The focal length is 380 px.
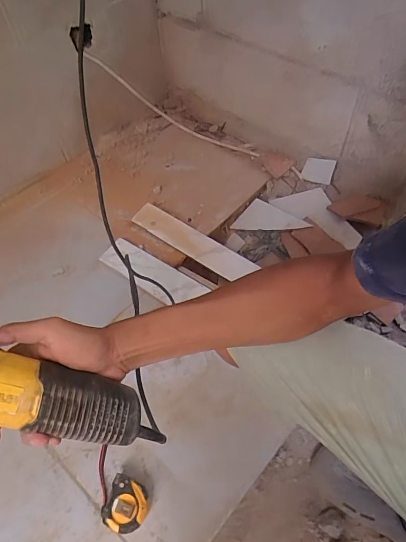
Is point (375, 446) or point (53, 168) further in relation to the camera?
point (53, 168)

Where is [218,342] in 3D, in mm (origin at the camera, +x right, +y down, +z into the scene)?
(18, 81, 434)

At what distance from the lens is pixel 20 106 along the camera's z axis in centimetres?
100.4

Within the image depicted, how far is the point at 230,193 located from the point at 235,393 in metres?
0.520

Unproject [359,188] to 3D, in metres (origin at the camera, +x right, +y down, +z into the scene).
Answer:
(0.394, -0.208, 0.963)

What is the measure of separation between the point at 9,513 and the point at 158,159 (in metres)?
0.869

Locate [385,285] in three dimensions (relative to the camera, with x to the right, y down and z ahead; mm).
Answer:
(170, 13, 357)

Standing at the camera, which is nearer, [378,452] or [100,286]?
[378,452]

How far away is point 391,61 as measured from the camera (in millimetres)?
749

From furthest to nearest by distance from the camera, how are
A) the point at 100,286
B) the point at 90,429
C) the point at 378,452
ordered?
the point at 100,286 > the point at 378,452 > the point at 90,429

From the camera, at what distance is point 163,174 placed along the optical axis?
105.4 cm

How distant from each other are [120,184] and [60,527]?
0.759m

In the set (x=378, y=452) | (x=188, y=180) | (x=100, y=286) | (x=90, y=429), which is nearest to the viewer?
(x=90, y=429)

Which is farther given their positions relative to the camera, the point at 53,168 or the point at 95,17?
the point at 53,168

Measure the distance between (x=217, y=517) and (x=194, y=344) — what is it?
36.7 centimetres

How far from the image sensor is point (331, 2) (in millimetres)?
779

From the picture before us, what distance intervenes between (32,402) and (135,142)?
925 millimetres

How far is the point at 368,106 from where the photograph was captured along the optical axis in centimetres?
83.8

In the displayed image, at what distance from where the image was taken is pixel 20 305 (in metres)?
0.864

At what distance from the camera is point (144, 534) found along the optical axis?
0.597 metres

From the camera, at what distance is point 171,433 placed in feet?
2.218

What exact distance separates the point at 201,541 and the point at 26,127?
1042 mm

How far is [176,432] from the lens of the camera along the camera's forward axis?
0.678m
